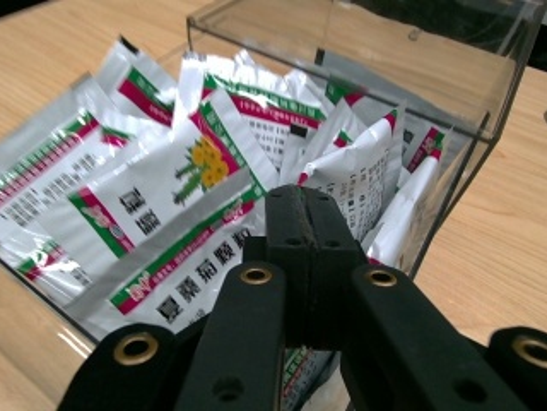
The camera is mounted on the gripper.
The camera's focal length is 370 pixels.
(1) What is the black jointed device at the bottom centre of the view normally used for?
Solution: Gripping and picking up objects
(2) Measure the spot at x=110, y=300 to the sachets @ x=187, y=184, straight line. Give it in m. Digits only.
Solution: 0.046
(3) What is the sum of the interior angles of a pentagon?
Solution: The interior angles of a pentagon add up to 540 degrees.
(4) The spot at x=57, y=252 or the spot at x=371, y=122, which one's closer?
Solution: spot at x=57, y=252
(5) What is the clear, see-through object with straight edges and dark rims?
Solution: A plastic box
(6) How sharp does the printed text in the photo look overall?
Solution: It looks rather soft and slightly blurry.
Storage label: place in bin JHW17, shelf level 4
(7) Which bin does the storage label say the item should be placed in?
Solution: The item should be placed in bin JHW17.
